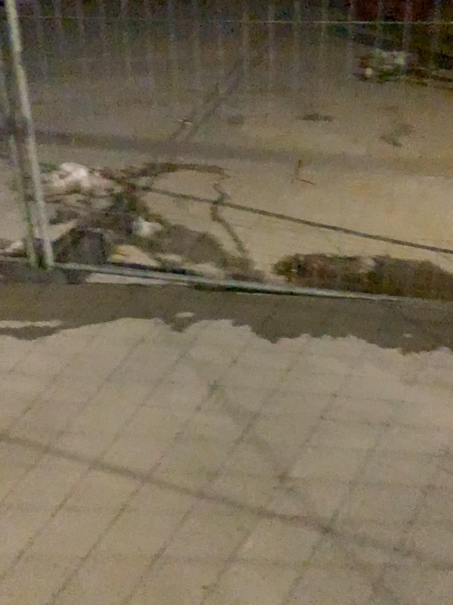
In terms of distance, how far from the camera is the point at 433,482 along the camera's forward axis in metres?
2.11

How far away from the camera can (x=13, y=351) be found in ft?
10.1

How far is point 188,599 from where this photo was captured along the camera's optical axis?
179 centimetres

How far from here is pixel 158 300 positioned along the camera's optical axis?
3428 mm

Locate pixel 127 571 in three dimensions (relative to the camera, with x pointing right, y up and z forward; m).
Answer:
(-0.25, -0.69, 1.89)

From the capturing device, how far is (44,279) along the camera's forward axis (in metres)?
3.78

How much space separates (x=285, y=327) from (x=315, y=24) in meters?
1.22

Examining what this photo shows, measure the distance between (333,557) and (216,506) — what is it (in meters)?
0.38

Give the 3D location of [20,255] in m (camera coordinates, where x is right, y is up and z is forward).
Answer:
(-1.14, 0.26, 4.12)

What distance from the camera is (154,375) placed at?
9.13 feet

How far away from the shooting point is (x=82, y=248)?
410cm

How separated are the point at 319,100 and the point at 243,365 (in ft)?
3.86

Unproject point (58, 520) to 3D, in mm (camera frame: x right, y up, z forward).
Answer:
(-475, -616, 2096)

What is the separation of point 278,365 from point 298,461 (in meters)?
0.59

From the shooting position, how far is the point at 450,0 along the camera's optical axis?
2699 mm

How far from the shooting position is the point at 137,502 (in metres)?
2.13

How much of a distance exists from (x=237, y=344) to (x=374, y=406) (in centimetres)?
68
